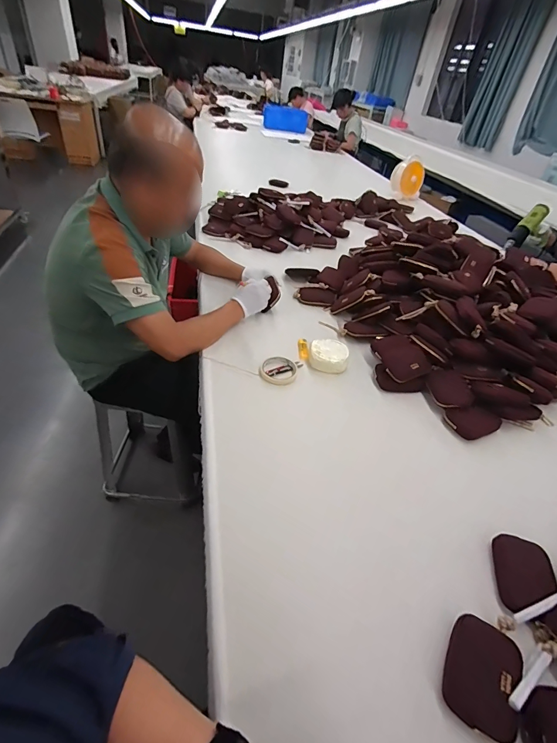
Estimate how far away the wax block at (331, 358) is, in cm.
90.7
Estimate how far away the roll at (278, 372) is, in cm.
86.6
